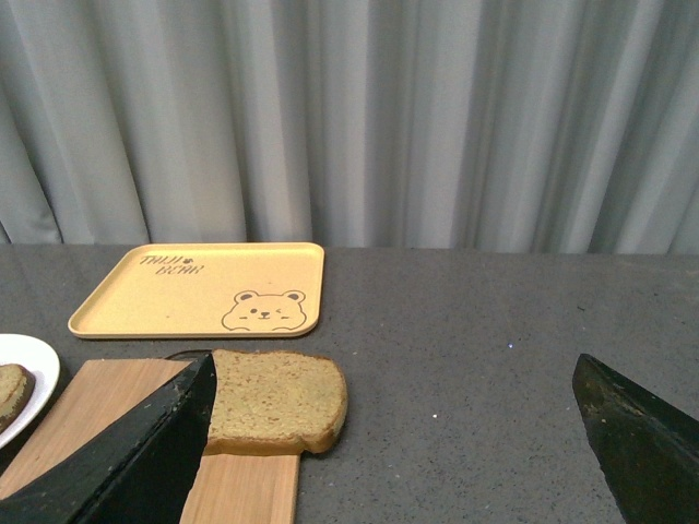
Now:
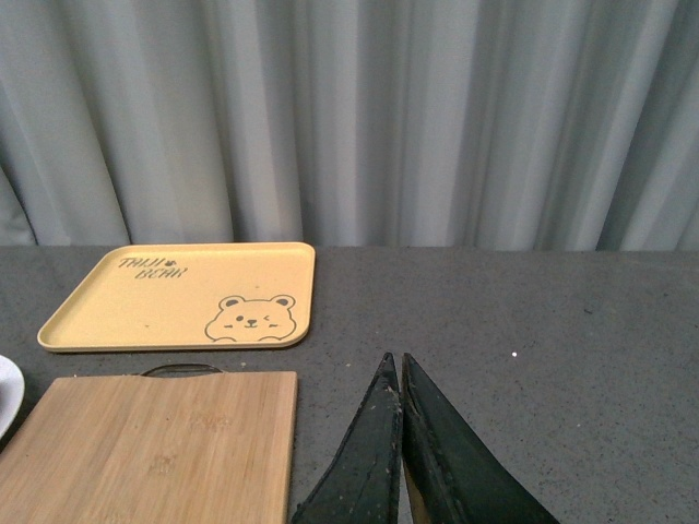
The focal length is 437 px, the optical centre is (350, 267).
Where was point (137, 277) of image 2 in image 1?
[157, 273]
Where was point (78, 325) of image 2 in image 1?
[104, 315]
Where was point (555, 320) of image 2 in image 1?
[549, 316]
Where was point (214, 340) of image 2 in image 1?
[230, 329]
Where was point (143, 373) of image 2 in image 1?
[166, 357]
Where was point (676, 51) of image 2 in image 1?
[664, 66]
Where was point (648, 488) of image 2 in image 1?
hidden
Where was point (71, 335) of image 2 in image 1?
[98, 323]
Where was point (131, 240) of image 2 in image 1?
[151, 239]
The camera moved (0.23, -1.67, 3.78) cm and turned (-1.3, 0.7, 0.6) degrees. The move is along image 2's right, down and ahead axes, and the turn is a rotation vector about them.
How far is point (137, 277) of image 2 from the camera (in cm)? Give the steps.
Same point in image 1: (157, 273)
Lens distortion: small
Without the rotation = (157, 273) rotated by (1.3, -0.7, -0.6) degrees = (151, 265)
Disparity in x = 151 - 137 = 14 px
Pixels from centre = 151 - 350 = -199 px
Depth = (focal length × move right - pixels from centre × move ahead) / disparity = (437 × 0.23 - (-199) × 3.78) / 14 = (100.51 - (-752.22)) / 14 = 852.73 / 14 = 60.9 cm
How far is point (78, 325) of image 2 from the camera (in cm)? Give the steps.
Same point in image 1: (104, 315)
Lens distortion: small
Without the rotation = (104, 315) rotated by (1.3, -0.7, -0.6) degrees = (98, 308)
Disparity in x = 98 - 78 = 20 px
Pixels from centre = 98 - 350 = -252 px
Depth = (focal length × move right - pixels from centre × move ahead) / disparity = (437 × 0.23 - (-252) × 3.78) / 20 = (100.51 - (-952.56)) / 20 = 1053.07 / 20 = 52.7 cm
